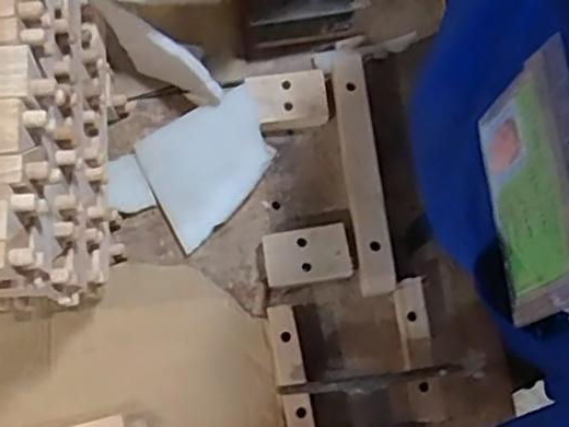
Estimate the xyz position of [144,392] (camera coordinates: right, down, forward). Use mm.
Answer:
(-128, 164, 665)

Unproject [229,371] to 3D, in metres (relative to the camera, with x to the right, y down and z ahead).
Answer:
(-0.051, 0.147, 0.676)

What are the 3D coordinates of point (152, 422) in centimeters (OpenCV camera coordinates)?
(-11.9, 18.9, 65.7)

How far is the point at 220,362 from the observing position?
67.7 cm

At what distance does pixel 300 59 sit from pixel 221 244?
205 mm

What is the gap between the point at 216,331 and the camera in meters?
0.684

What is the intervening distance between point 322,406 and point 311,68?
32.8 centimetres

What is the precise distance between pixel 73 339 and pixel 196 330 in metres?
0.115

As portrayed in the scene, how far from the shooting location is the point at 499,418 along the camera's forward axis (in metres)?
0.681

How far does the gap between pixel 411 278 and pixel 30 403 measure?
1.213ft

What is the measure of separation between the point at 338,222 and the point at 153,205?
0.180 meters

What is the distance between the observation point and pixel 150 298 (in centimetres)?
68.6

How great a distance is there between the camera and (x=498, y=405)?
68.4cm

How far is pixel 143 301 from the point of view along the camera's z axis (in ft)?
2.246

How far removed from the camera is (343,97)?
2.251ft

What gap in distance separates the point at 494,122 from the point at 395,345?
389 millimetres

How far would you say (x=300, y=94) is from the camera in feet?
2.303

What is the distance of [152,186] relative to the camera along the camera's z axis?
2.251ft
